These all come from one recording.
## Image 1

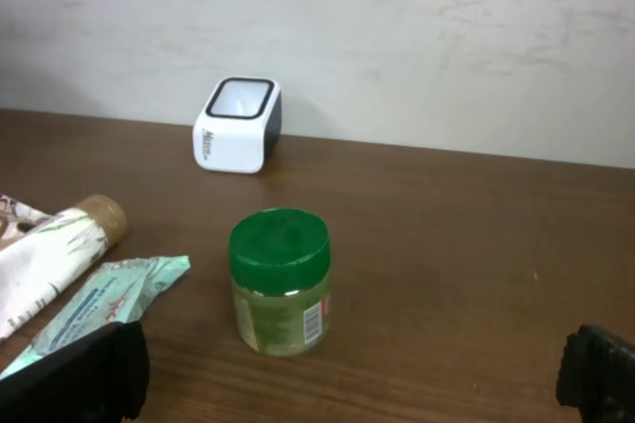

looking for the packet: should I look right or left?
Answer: left
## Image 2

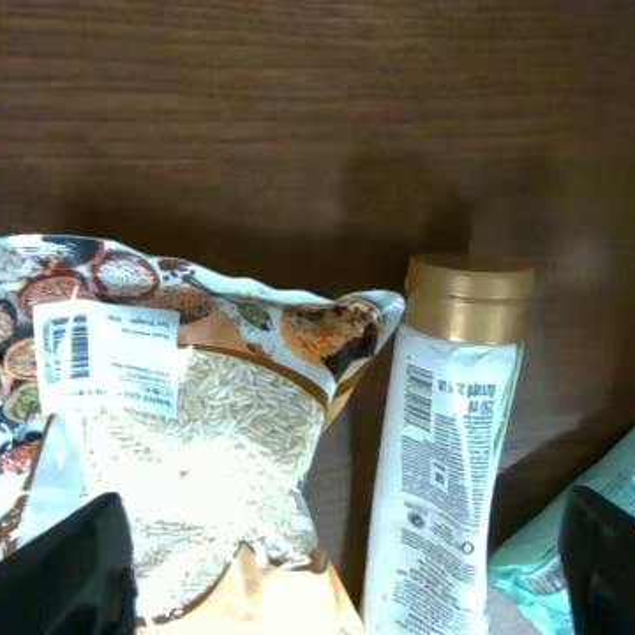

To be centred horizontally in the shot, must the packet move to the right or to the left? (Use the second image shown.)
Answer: right
